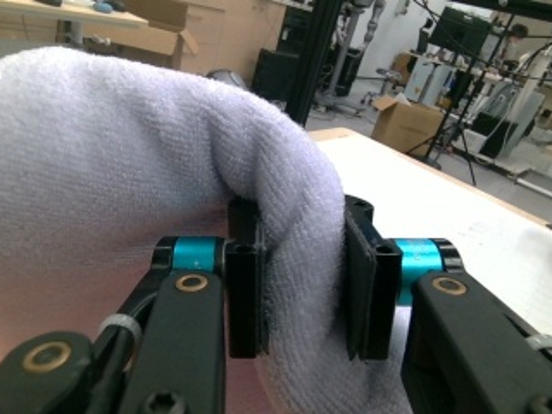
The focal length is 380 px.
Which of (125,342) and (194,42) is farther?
(194,42)

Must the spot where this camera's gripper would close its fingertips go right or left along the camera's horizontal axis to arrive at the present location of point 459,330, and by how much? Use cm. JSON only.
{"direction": "right", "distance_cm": 2.4}

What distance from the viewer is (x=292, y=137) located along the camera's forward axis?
9.1 cm

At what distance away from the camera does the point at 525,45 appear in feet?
10.492

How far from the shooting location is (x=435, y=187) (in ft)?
2.106

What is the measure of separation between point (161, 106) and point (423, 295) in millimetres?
70

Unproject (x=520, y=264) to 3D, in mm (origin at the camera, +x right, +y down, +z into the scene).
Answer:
(302, 72, 473)

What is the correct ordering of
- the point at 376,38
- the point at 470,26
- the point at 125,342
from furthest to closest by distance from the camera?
the point at 376,38 > the point at 470,26 > the point at 125,342

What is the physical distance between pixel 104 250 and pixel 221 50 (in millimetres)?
3242

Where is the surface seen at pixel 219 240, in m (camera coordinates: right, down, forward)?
(-0.013, 0.008, 0.084)

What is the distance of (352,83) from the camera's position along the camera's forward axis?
13.758ft

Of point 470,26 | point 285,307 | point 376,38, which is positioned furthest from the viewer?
point 376,38

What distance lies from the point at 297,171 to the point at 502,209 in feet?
2.165

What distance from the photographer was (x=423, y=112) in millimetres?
2839

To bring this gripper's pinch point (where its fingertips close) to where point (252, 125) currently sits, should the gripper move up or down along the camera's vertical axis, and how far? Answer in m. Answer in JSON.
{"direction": "up", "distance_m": 0.027}

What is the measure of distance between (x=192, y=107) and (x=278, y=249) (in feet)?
0.130

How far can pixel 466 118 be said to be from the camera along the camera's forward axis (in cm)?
329.7

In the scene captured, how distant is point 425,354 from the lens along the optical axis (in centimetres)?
7.1

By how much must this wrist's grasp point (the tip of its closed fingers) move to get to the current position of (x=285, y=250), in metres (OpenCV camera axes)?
(-0.003, 0.003, -0.028)

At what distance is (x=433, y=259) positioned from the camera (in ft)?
0.267

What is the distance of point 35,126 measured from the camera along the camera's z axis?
0.274 feet

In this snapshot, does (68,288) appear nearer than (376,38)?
Yes

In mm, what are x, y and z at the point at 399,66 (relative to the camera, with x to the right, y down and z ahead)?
(1425, -1632, 4386)

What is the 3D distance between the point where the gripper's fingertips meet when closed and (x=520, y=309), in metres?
0.378

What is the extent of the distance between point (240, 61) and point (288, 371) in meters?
3.424

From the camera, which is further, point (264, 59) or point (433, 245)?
point (264, 59)
